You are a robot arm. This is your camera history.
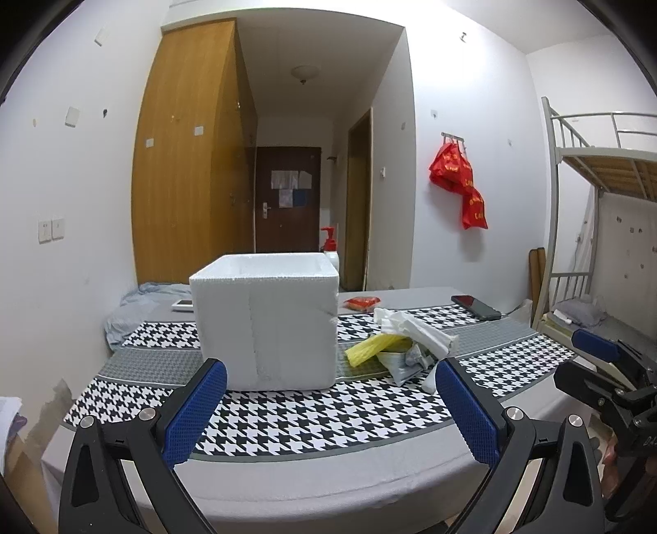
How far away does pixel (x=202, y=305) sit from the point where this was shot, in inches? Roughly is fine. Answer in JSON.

{"value_in": 11}

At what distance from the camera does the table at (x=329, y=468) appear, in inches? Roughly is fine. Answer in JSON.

{"value_in": 8}

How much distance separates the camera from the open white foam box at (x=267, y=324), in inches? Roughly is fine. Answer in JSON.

{"value_in": 11}

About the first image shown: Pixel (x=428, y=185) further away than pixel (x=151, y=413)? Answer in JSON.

{"value": true}

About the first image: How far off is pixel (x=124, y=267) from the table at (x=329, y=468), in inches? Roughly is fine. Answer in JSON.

{"value_in": 65}

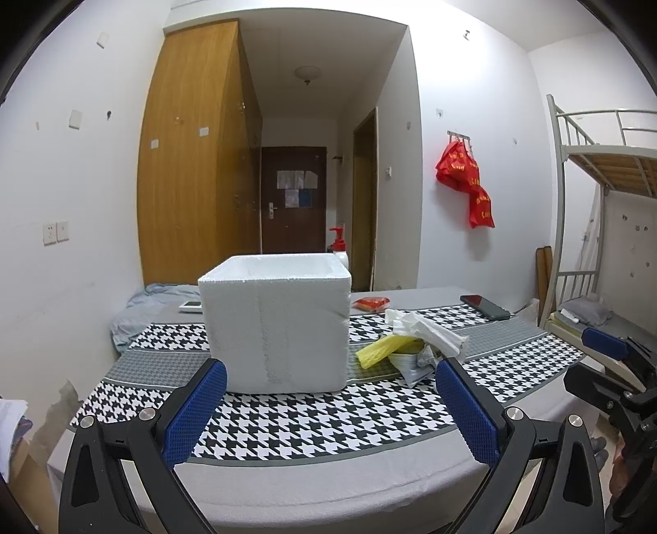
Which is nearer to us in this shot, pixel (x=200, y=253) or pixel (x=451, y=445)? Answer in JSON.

{"value": "pixel (x=451, y=445)"}

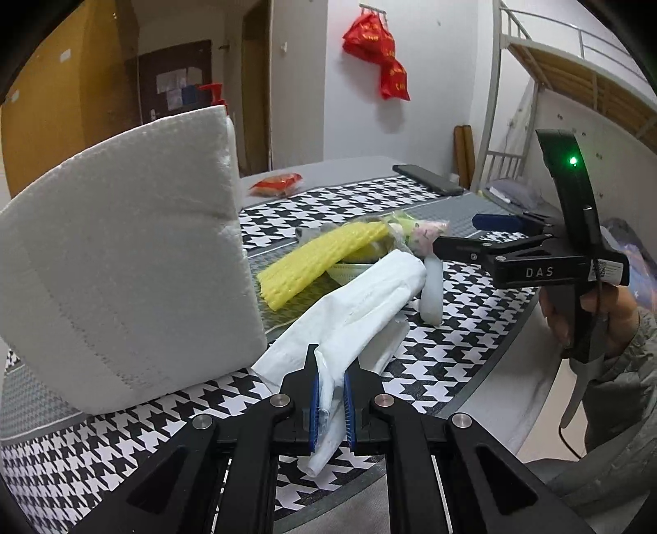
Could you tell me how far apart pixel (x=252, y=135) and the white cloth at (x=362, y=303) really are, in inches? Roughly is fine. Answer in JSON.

{"value_in": 112}

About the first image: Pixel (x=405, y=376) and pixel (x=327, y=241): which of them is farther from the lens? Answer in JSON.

{"value": "pixel (x=327, y=241)"}

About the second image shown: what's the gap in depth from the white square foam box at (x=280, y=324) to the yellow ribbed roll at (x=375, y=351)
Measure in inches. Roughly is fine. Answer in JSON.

{"value_in": 3}

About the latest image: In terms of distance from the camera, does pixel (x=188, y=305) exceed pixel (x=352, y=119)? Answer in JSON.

{"value": false}

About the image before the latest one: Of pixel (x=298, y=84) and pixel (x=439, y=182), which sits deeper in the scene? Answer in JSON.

{"value": "pixel (x=298, y=84)"}

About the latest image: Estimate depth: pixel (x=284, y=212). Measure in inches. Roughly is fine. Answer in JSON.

{"value_in": 14}

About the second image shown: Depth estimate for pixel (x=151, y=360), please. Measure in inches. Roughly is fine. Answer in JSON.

{"value_in": 14}

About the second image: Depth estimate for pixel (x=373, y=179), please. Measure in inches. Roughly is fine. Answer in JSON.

{"value_in": 94}

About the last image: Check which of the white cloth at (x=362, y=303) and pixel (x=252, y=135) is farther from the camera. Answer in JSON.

{"value": "pixel (x=252, y=135)"}

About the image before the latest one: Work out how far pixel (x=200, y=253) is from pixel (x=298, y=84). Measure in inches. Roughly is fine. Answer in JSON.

{"value_in": 94}

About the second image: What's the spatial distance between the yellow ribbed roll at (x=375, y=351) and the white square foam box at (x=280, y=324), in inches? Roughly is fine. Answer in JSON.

{"value_in": 6}

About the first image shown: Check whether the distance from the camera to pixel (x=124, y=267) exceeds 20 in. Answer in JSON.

{"value": true}

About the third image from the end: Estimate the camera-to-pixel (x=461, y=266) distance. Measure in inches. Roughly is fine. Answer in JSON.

{"value_in": 66}

